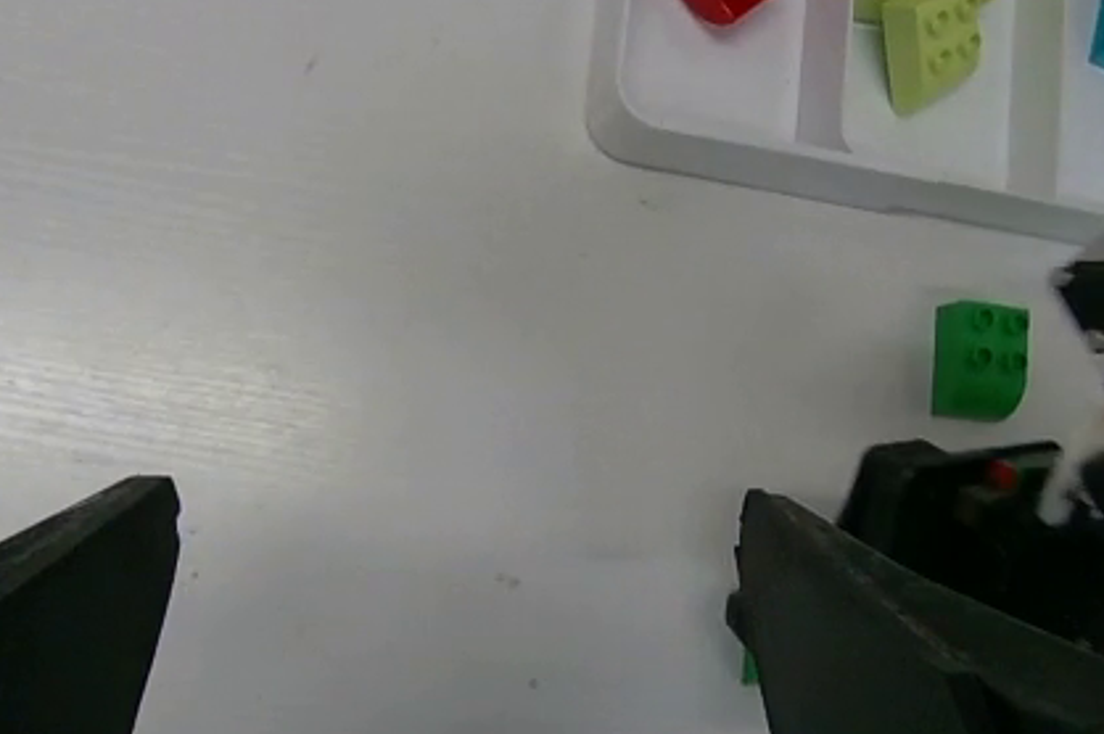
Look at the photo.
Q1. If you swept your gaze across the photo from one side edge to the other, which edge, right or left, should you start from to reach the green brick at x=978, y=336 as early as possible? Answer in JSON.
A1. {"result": "right"}

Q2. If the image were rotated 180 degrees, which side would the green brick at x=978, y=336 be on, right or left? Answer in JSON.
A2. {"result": "left"}

